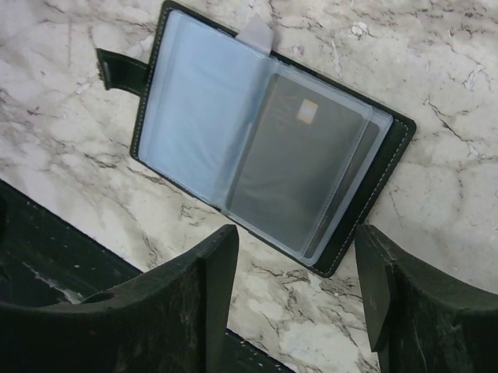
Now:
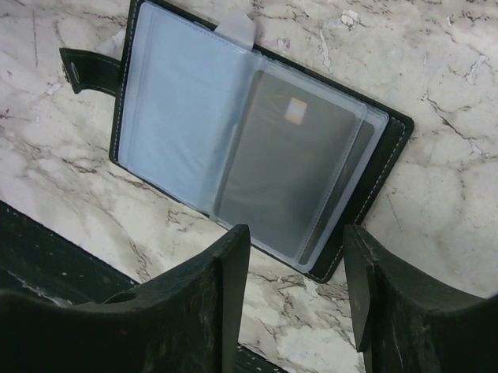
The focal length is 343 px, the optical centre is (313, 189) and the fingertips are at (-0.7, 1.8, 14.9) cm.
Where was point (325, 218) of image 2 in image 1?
[330, 213]
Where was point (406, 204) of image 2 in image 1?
[408, 202]
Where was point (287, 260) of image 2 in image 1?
[293, 254]
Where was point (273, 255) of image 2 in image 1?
[281, 249]
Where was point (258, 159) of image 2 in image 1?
[271, 156]
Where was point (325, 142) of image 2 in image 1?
[333, 140]
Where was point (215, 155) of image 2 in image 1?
[230, 152]
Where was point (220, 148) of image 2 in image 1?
[235, 145]
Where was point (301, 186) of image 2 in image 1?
[310, 181]
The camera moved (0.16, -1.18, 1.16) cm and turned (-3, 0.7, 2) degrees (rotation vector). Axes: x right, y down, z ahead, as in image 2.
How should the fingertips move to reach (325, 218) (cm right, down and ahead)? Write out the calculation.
Match in image 1: (330, 213)
Lens distortion: small
Corrected for the turn = (330, 213) rotated by (3, -0.7, -2) degrees = (326, 194)
Disparity in y = 194 - 218 = -24 px
Pixels from centre = 194 - 189 = 5 px
Depth = (focal length * move down - pixels from centre * move ahead) / disparity = (343 * (-1.18) - 5 * 1.16) / (-24) = (-404.74 - 5.8) / (-24) = -410.54 / (-24) = 17.1 cm
Right of the camera = (x - centre x) * depth / focal length = (325 - 313) * 17.1 / 343 = 0.6 cm
Down from the camera = (y - centre y) * depth / focal length = (218 - 189) * 17.1 / 343 = 1.4 cm
Offset = (right, down, depth) - fingertips = (0.6, 1.4, 17.1) - (-0.7, 1.8, 14.9) = (1.3, -0.4, 2.2) cm
Would closing now pinch that exact spot? no
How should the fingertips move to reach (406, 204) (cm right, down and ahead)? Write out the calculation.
Match in image 1: (408, 202)
Lens distortion: small
Corrected for the turn = (408, 202) rotated by (3, -0.7, -2) degrees = (404, 181)
Disparity in y = 181 - 204 = -23 px
Pixels from centre = 181 - 189 = -8 px
Depth = (focal length * move down - pixels from centre * move ahead) / disparity = (343 * (-1.18) - (-8) * 1.16) / (-23) = (-404.74 - (-9.28)) / (-23) = -395.46 / (-23) = 17.2 cm
Right of the camera = (x - centre x) * depth / focal length = (406 - 313) * 17.2 / 343 = 4.7 cm
Down from the camera = (y - centre y) * depth / focal length = (204 - 189) * 17.2 / 343 = 0.8 cm
Offset = (right, down, depth) - fingertips = (4.7, 0.8, 17.2) - (-0.7, 1.8, 14.9) = (5.4, -1.0, 2.3) cm
Would closing now pinch that exact spot? no
